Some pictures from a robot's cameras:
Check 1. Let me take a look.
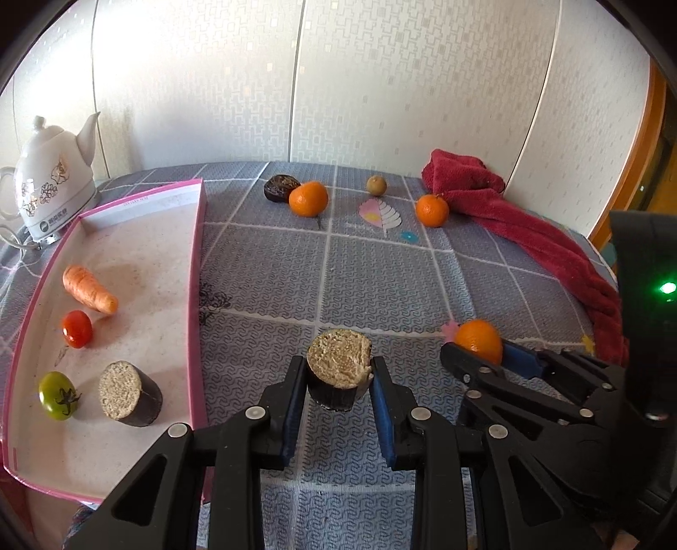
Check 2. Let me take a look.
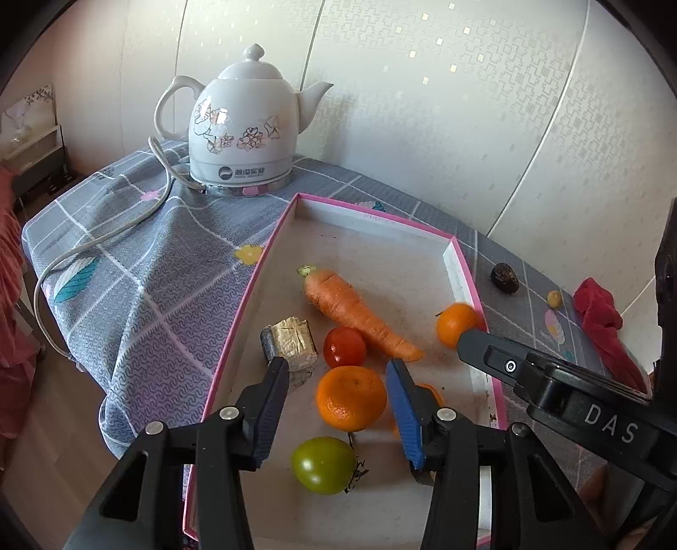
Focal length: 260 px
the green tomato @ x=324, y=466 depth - 10.5 cm
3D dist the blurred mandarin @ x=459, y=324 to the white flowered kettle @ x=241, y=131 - 28.5 cm
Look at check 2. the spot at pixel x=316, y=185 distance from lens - 34.2 cm
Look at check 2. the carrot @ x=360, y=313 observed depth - 17.9 cm
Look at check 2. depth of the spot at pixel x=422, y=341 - 20.4 cm
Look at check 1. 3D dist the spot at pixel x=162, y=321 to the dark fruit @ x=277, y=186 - 18.1 cm
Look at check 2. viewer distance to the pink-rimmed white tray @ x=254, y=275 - 17.4 cm
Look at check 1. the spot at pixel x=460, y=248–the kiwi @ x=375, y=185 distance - 12.6 cm
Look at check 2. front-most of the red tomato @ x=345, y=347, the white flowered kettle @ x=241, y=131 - the red tomato
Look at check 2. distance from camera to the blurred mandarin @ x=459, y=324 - 17.9 cm
